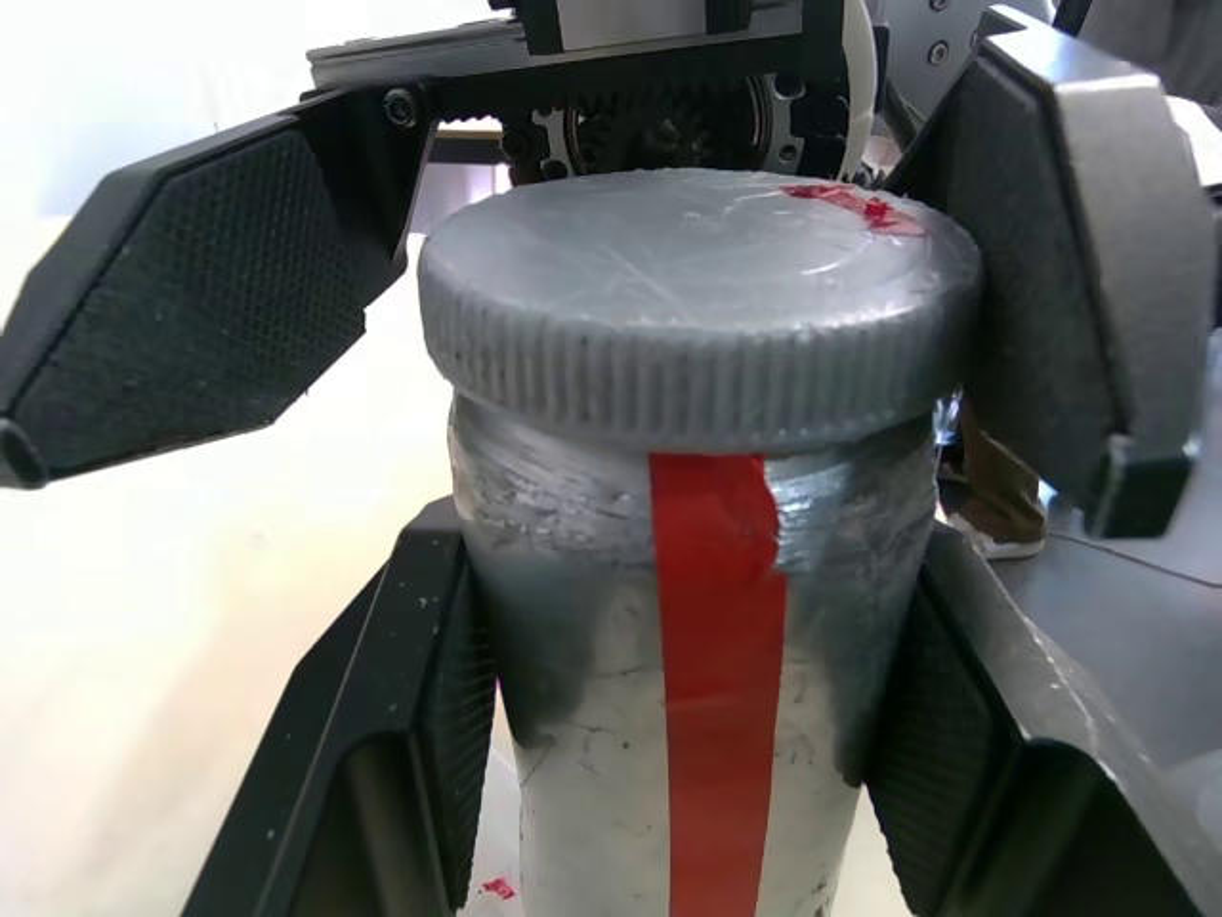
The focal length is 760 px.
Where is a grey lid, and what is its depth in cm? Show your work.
Position in the image: (697, 279)
Endpoints: (422, 312), (970, 312)
Apparent size = 970 - 422 = 548 px
Real size ≈ 4.4 cm
Depth = focal length · real size / apparent size = 760 · 4.4 / 548 = 6.1 cm
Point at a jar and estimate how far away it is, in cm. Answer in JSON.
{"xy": [573, 648], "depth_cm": 6.5}
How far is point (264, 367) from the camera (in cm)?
7.3
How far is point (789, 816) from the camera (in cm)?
7.4
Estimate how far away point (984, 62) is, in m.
0.06
